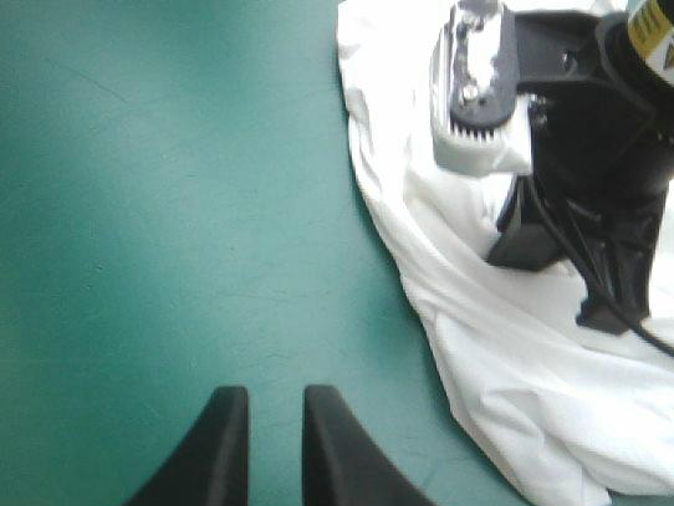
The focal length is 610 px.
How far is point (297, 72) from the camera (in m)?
0.45
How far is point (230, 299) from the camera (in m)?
0.39
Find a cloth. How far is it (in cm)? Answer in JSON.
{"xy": [567, 404], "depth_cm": 34.8}
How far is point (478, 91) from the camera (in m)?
0.24
